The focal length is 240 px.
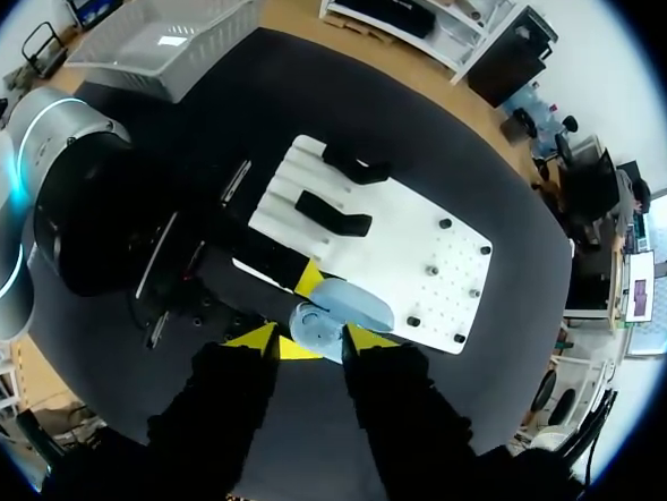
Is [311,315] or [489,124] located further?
[489,124]

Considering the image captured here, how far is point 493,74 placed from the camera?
1146 millimetres

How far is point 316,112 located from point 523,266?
401 millimetres

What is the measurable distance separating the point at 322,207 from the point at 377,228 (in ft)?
0.225

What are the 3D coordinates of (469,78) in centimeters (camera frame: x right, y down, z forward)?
(113.8, -137.1, 134.1)

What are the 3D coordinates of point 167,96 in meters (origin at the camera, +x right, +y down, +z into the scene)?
(-0.210, -0.195, 0.203)

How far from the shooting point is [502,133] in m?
1.396

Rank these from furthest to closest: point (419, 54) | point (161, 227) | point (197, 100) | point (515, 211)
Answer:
point (419, 54) → point (515, 211) → point (197, 100) → point (161, 227)

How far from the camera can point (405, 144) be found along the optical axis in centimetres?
27.9

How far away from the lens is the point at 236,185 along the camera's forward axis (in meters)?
0.131

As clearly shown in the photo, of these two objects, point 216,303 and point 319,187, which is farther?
point 319,187

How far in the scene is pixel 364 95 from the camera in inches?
10.86

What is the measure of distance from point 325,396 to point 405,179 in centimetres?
26.5

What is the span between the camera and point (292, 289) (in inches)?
4.99

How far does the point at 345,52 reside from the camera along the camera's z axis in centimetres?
116.6

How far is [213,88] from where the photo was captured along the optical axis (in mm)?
231

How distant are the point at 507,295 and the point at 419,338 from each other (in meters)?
0.182
